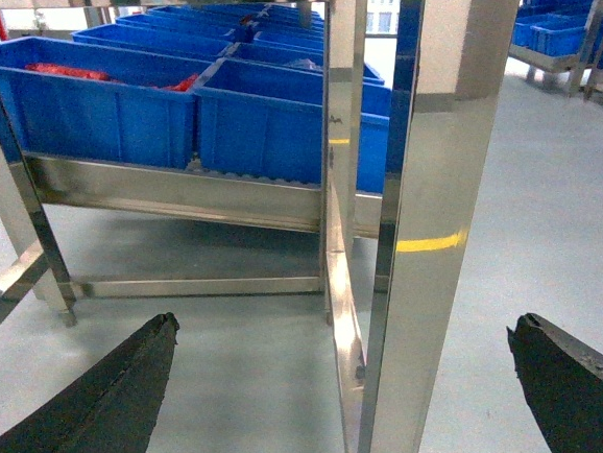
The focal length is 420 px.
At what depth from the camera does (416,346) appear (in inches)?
10.15

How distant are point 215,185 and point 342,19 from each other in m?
0.41

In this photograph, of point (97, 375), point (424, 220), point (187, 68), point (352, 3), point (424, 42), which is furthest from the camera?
point (187, 68)

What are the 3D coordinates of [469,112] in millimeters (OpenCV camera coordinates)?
(74, -50, 184)

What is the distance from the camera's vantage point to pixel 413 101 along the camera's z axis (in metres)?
0.18

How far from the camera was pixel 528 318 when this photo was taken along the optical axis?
91mm

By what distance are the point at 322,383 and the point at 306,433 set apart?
105 millimetres

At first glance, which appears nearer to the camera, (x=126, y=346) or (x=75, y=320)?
(x=126, y=346)

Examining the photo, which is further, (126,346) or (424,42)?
(424,42)

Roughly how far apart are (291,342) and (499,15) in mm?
774

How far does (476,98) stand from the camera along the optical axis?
181 mm

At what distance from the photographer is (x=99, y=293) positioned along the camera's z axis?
0.92m

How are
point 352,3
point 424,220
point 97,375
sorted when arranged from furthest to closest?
point 352,3 > point 424,220 > point 97,375

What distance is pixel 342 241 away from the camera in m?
0.79

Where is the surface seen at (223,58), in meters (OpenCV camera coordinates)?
(-0.200, -0.431, 1.078)

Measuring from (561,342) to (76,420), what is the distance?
9.1 cm

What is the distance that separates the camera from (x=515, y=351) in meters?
0.10

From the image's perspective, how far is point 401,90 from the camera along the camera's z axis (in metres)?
0.20

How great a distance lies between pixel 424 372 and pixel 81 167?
79.1cm

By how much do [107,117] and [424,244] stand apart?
0.79m

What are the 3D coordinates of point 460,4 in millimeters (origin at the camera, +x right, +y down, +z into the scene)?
(62, -87, 165)

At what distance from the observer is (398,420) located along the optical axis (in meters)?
0.29

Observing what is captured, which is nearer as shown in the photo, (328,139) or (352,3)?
(352,3)
